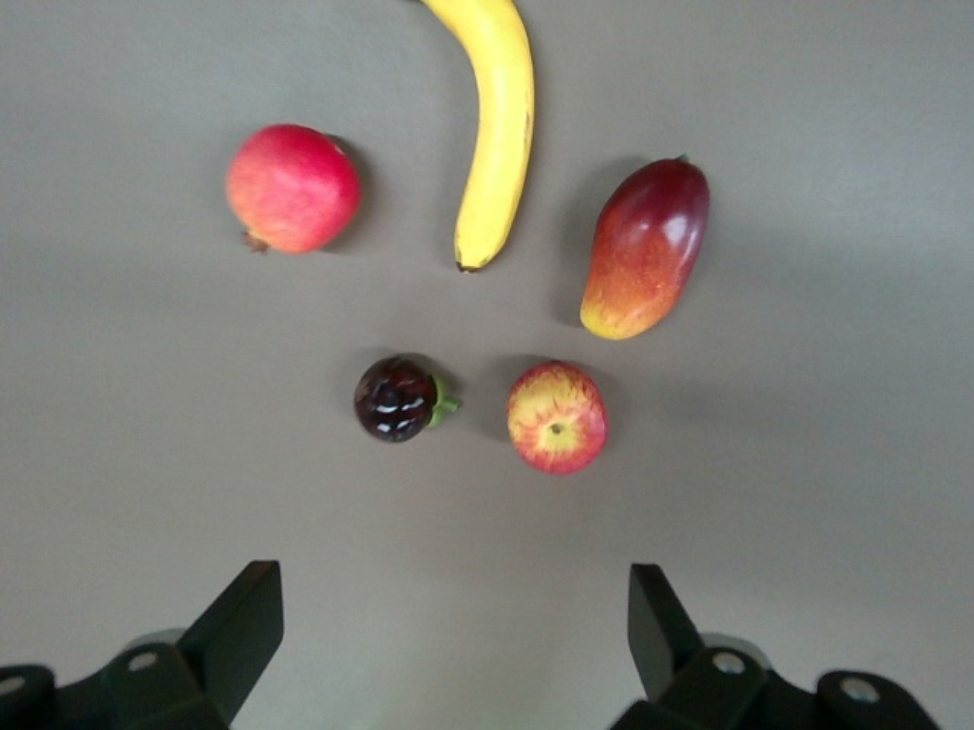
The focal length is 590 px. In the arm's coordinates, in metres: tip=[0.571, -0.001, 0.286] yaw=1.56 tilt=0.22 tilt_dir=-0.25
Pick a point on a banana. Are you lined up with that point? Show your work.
Banana: pixel (489, 29)
Going straight down, the gripper lands at: (497, 338)
Gap right in the picture ≈ 0.000 m
Gap up in the picture ≈ 0.198 m
Picture right, in the arm's axes = (cos(yaw), sin(yaw)) = (cos(1.56), sin(1.56)) = (0.011, 1.000)
Picture up, in the arm's axes = (-sin(yaw), cos(yaw)) = (-1.000, 0.011)
Move = gap right * picture right + gap up * picture up = 0.000 * (0.011, 1.000) + 0.198 * (-1.000, 0.011) = (-0.198, 0.002) m
New position = tip + move = (0.571, -0.001) + (-0.198, 0.002) = (0.373, 0.001) m
Distance to move = sqrt((-0.198)^2 + 0.002^2) = 0.198 m
Lined up (within 0.02 m)? 0.198 >= 0.02, so no
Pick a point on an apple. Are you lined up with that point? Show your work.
Apple: pixel (556, 409)
Going straight down, the gripper lands at: (497, 338)
Gap right in the picture ≈ 0.041 m
Gap up in the picture ≈ -0.034 m
Picture right, in the arm's axes = (cos(yaw), sin(yaw)) = (cos(1.56), sin(1.56)) = (0.011, 1.000)
Picture up, in the arm's axes = (-sin(yaw), cos(yaw)) = (-1.000, 0.011)
Move = gap right * picture right + gap up * picture up = 0.041 * (0.011, 1.000) + (-0.034) * (-1.000, 0.011) = (0.034, 0.041) m
New position = tip + move = (0.571, -0.001) + (0.034, 0.041) = (0.605, 0.040) m
Distance to move = sqrt(0.034^2 + 0.041^2) = 0.053 m
Lined up (within 0.02 m)? 0.053 >= 0.02, so no
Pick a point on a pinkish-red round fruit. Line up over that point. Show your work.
Pinkish-red round fruit: pixel (292, 181)
Going straight down, the gripper lands at: (497, 338)
Gap right in the picture ≈ -0.117 m
Gap up in the picture ≈ 0.115 m
Picture right, in the arm's axes = (cos(yaw), sin(yaw)) = (cos(1.56), sin(1.56)) = (0.011, 1.000)
Picture up, in the arm's axes = (-sin(yaw), cos(yaw)) = (-1.000, 0.011)
Move = gap right * picture right + gap up * picture up = -0.117 * (0.011, 1.000) + 0.115 * (-1.000, 0.011) = (-0.116, -0.116) m
New position = tip + move = (0.571, -0.001) + (-0.116, -0.116) = (0.455, -0.117) m
Distance to move = sqrt((-0.116)^2 + (-0.116)^2) = 0.164 m
Lined up before moving (within 0.02 m)? 0.164 >= 0.02, so no
